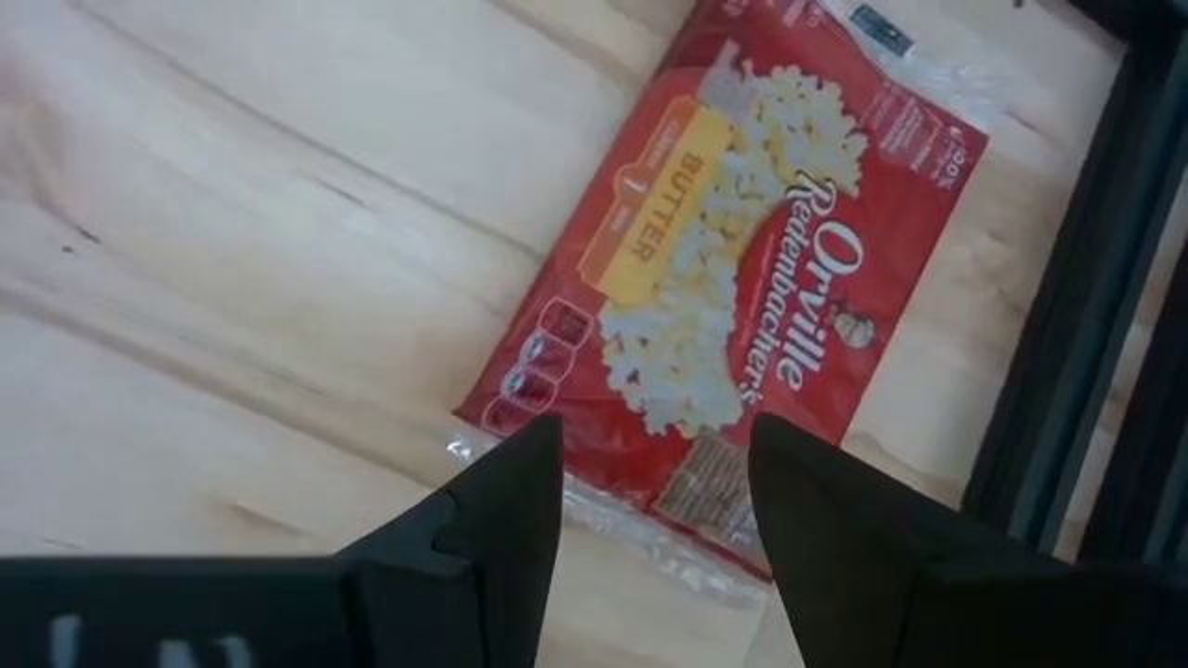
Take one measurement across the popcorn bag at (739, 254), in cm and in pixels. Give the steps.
Real size ~ 10.1 cm
Endpoints: (596, 173), (890, 341)
Apparent size = sqrt((890 - 596)**2 + (341 - 173)**2) = 339 px
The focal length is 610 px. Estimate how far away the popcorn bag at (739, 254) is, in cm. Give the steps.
Depth = focal length * real size / apparent size = 610 * 10.1 / 339 = 18.2 cm
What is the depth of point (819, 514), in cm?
7.7
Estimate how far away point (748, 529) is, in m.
0.174
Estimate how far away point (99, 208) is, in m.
0.149
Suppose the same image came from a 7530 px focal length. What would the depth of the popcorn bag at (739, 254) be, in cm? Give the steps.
Depth = focal length * real size / apparent size = 7530 * 10.1 / 339 = 224.3 cm
